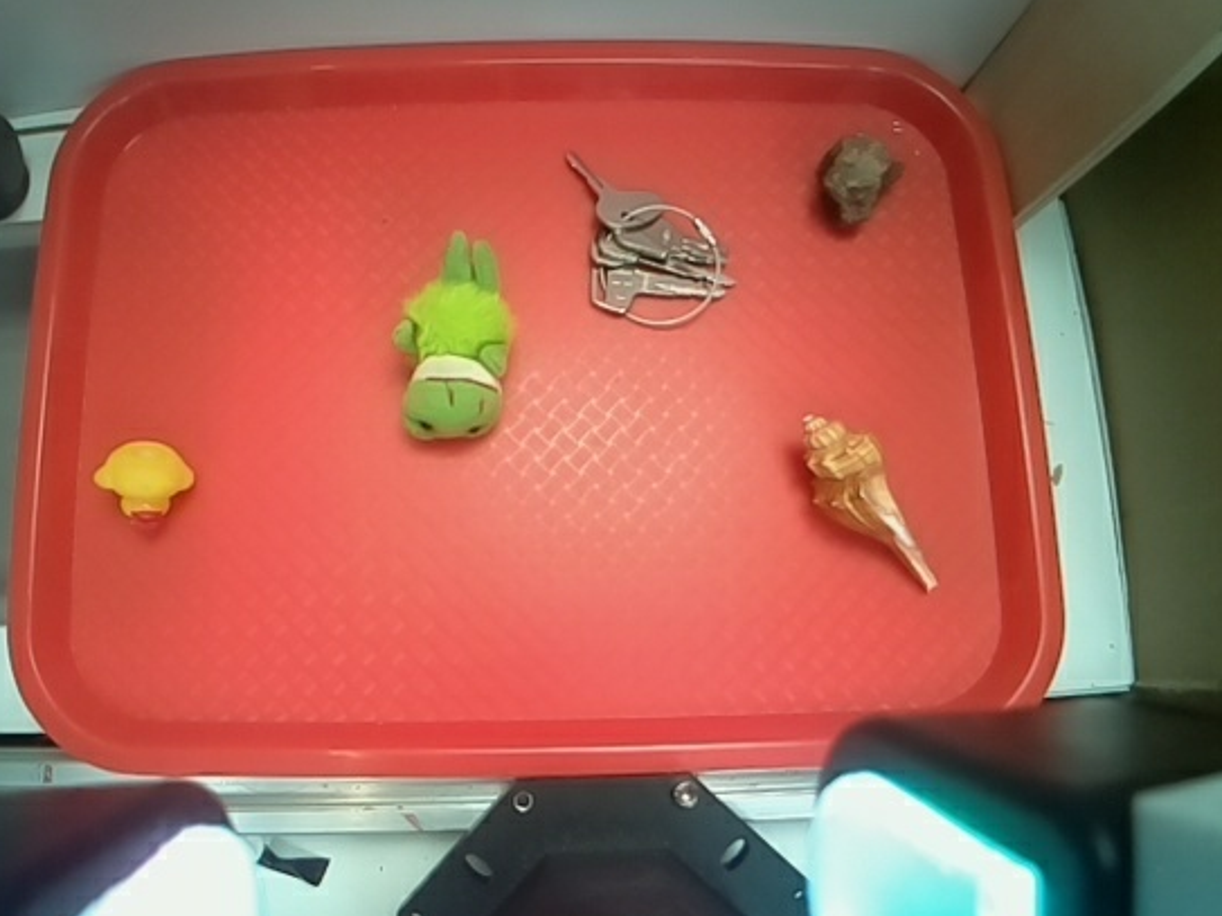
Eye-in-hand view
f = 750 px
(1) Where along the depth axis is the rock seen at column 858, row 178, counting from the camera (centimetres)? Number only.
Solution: 29.6
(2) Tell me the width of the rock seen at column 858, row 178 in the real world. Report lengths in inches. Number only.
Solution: 1.1
